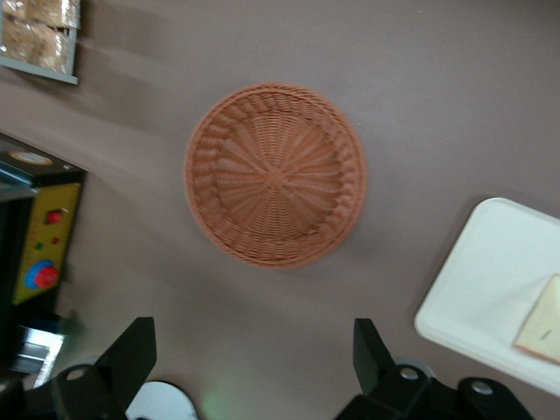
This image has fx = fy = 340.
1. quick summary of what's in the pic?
A top-down view of a round reddish-brown woven basket on a grey-brown surface, with a white tray at right, a black and yellow device with buttons at left, part of a rack at top left, and black gripper fingers at the bottom.
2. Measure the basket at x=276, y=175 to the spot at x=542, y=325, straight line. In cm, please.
50.2
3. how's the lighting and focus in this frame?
soft, fairly dim light, slightly blurry
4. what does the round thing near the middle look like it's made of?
It looks like woven wicker or a similar woven material.
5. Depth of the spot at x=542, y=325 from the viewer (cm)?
55.6
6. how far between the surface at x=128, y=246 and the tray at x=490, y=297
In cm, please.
66.6
